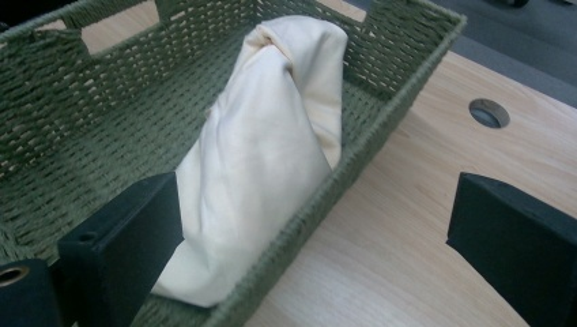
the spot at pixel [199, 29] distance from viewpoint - 35.8 centimetres
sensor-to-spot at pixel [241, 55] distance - 27.5 centimetres
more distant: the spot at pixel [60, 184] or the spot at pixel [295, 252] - The spot at pixel [60, 184]
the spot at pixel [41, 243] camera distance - 25.0 centimetres
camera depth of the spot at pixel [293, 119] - 24.9 centimetres
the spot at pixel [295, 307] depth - 23.9 centimetres
